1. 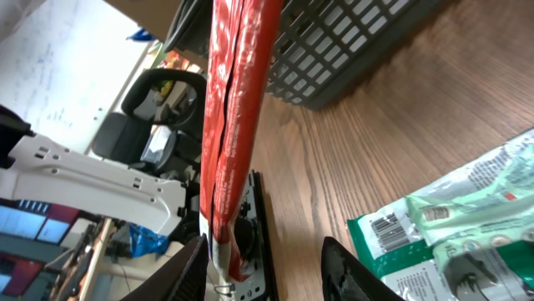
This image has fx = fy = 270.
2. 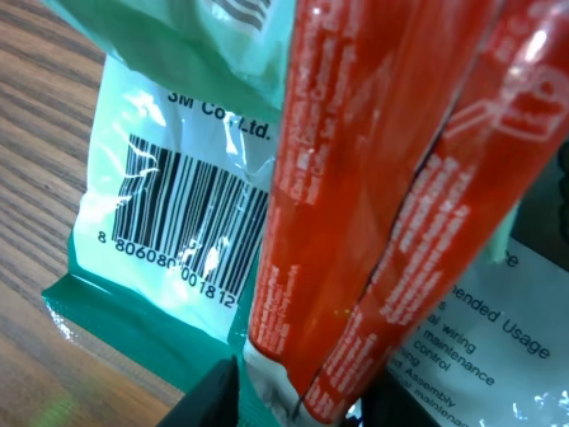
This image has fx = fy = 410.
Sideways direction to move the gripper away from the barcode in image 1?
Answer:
left
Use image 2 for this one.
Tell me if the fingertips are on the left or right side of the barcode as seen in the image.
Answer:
right
